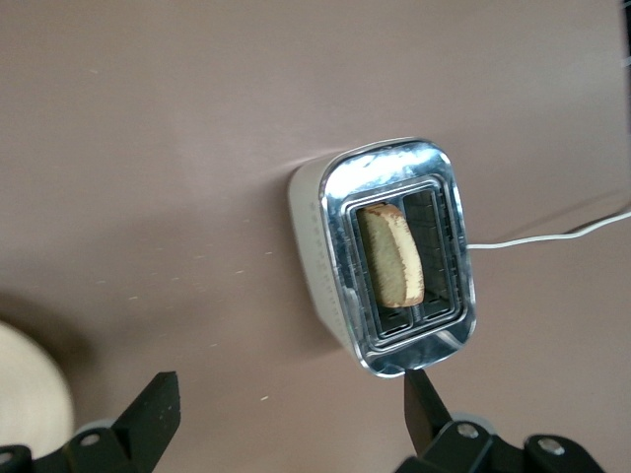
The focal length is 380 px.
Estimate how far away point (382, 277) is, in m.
0.402
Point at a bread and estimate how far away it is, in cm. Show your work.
Pixel: (392, 256)
Endpoints: (381, 204), (403, 305)
Span in pixels = sqrt((403 - 381)^2 + (305 - 204)^2) = 103 px
Physical span: about 10.2 cm
Depth = focal length * physical span / span in pixels = 380 * 10.2 / 103 = 37.6 cm
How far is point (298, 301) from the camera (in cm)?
55.9
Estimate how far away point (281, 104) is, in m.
0.519
